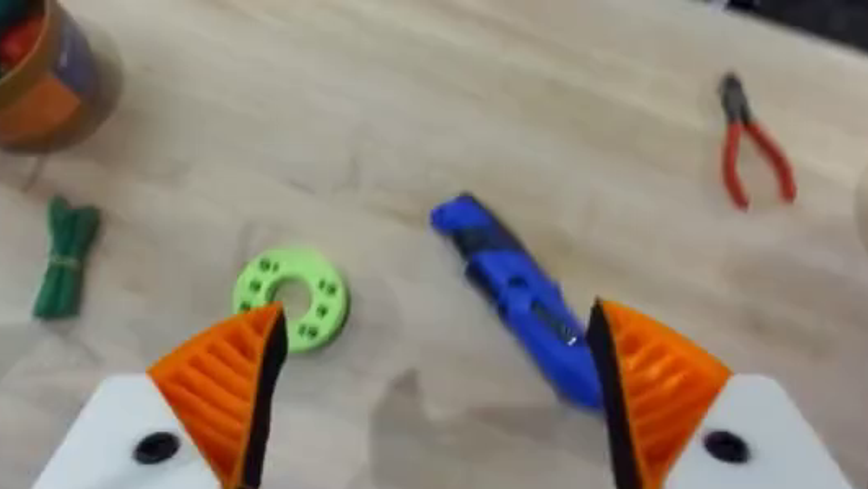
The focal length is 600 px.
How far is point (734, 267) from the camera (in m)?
0.514
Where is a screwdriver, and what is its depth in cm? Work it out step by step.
Pixel: (519, 303)
Endpoints: (502, 320), (553, 281)
Span in the image = √((553 - 502)² + (320 - 281)²) = 64 px
Physical span ≈ 5.1 cm
Depth = focal length × physical span / span in the image = 600 × 5.1 / 64 = 47.8 cm
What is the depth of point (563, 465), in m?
0.473
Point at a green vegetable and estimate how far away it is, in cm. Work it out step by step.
Pixel: (66, 254)
Endpoints: (59, 318), (75, 207)
Span in the image = √((75 - 59)² + (318 - 207)²) = 112 px
Physical span ≈ 9.1 cm
Depth = focal length × physical span / span in the image = 600 × 9.1 / 112 = 48.8 cm
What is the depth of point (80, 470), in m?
0.117
